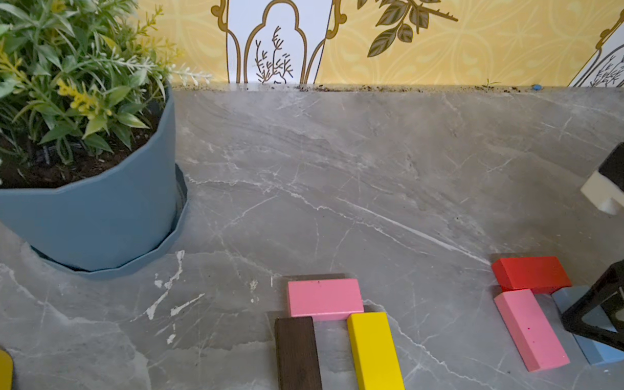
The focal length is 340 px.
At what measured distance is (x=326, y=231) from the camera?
0.333m

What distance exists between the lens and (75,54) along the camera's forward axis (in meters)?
0.173

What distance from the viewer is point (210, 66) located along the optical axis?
44.7 cm

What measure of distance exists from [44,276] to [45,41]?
0.582 ft

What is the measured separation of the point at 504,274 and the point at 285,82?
1.129 ft

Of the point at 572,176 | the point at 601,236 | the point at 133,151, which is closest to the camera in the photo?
the point at 133,151

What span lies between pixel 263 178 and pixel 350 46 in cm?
22.8

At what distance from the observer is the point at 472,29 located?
0.500m

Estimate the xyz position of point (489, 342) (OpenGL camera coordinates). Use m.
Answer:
(0.148, -0.117, -0.294)

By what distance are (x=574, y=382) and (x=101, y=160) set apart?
0.395 m

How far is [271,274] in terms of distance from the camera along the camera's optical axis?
0.295 meters

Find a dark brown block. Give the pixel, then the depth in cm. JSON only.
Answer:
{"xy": [298, 365], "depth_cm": 24.1}

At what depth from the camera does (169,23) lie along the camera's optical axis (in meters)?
0.399

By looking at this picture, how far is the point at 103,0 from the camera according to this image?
188mm

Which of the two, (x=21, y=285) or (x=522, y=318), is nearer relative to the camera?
(x=21, y=285)

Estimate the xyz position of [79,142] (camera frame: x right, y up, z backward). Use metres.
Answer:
(-0.141, 0.030, -0.198)

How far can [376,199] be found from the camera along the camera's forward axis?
370mm

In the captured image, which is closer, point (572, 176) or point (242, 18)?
point (242, 18)
